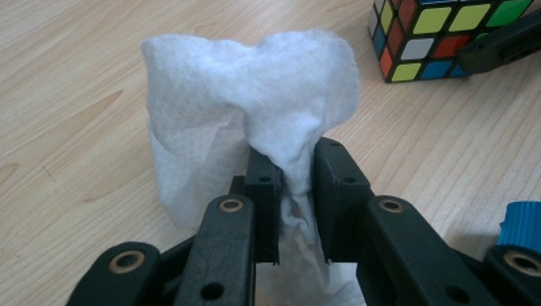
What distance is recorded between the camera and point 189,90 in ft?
0.29

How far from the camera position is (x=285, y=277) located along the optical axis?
9.8 centimetres

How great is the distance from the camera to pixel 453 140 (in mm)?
164

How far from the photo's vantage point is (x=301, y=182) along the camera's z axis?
3.61 inches

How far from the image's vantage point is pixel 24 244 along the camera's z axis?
143mm

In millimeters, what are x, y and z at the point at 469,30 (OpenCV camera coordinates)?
(105, -65, 151)

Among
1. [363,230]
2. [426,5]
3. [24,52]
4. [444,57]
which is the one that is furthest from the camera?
[24,52]

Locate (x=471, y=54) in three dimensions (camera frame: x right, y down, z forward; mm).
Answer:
(110, -54, 156)

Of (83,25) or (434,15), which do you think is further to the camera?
(83,25)

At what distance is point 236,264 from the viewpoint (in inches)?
2.07

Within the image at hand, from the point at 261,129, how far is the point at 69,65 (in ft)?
0.62

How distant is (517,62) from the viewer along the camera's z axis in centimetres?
18.9

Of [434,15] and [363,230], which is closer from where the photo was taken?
[363,230]

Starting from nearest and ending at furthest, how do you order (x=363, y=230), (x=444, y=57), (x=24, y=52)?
(x=363, y=230), (x=444, y=57), (x=24, y=52)

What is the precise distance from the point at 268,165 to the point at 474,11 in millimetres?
137

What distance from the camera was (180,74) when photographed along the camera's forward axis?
8.7 cm

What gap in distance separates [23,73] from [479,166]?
11.73 inches

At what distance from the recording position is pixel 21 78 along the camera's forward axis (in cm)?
19.5

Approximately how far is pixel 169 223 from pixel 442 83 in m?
0.18

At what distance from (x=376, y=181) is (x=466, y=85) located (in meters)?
0.09

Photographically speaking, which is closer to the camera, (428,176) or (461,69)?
(428,176)

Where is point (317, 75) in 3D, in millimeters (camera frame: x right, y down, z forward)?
(14, -23, 85)
